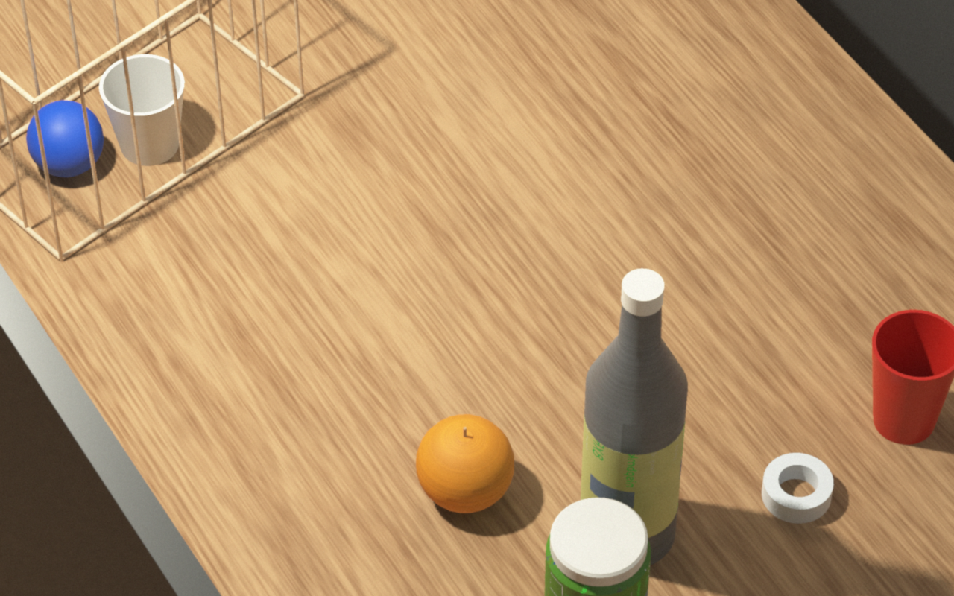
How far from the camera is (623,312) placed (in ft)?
6.799

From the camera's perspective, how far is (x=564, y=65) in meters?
2.616

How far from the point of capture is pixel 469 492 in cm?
225.3

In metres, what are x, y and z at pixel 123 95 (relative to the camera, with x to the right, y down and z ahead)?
(-0.309, -0.177, 2.536)

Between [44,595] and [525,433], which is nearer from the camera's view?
[44,595]

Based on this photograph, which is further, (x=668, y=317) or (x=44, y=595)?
(x=668, y=317)

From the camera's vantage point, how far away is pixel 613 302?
2.438 meters

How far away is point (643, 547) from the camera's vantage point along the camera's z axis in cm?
210.5

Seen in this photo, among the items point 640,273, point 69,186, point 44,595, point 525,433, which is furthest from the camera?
point 69,186

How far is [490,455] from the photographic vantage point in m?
2.254

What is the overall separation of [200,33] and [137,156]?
22.2 cm

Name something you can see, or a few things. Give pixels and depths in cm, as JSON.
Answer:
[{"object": "bottle", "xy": [637, 416], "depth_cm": 211.8}]

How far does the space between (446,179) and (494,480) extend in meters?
0.367

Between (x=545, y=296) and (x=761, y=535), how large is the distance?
0.297 metres

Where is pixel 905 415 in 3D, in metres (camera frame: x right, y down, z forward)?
(0.341, 0.093, 2.304)

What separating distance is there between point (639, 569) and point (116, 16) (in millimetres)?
772

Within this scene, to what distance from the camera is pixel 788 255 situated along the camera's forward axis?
2.471 metres

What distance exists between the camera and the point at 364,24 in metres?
2.651
